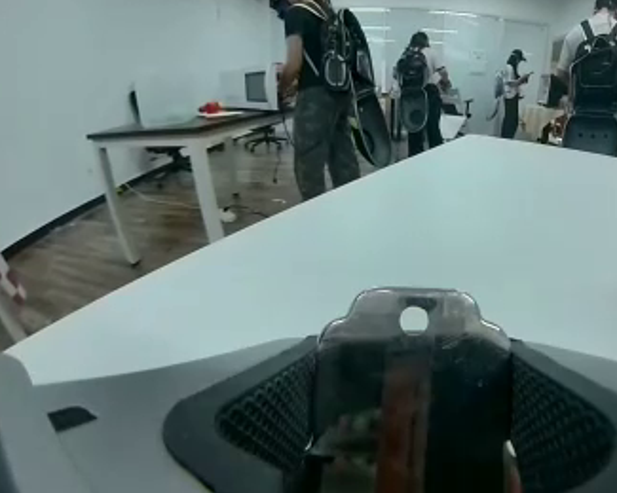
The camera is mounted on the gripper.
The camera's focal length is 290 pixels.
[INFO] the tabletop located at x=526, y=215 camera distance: 0.227 m
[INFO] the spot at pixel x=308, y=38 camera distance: 1.189 m
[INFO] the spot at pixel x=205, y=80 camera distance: 3.706 m
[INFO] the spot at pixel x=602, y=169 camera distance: 0.319 m
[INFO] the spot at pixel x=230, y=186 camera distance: 2.869 m
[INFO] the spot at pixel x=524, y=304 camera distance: 0.140 m
